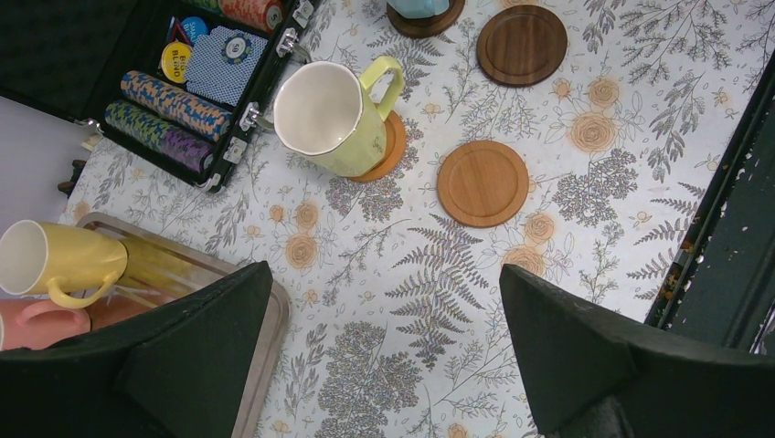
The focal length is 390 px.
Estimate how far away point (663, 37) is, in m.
0.373
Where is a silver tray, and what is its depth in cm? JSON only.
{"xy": [173, 269], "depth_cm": 48.9}
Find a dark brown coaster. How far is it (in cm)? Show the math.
Position in the image: (523, 36)
Opposite edges: (477, 45), (567, 45)
Size in the image = 567 − 477 = 90 px
Actual size ≈ 8.9 cm
Distance = focal length × actual size / size in the image = 390 × 8.9 / 90 = 38.6 cm
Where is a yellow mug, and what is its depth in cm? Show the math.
Position in the image: (60, 259)
Opposite edges: (52, 300), (69, 226)
Size in the image = √((69 − 52)² + (300 − 226)²) = 76 px
Actual size ≈ 8.5 cm
Distance = focal length × actual size / size in the image = 390 × 8.5 / 76 = 43.6 cm
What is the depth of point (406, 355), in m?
0.399
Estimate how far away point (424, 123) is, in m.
0.427
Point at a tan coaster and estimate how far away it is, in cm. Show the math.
Position in the image: (483, 175)
Opposite edges: (438, 184), (527, 184)
Size in the image = 527 − 438 = 89 px
Actual size ≈ 8.8 cm
Distance = focal length × actual size / size in the image = 390 × 8.8 / 89 = 38.6 cm
